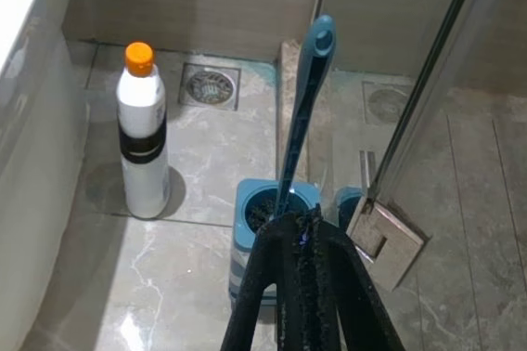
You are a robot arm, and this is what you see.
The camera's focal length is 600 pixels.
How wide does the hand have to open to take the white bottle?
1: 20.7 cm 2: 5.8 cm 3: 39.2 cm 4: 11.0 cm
2
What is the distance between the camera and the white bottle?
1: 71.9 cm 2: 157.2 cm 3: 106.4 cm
1
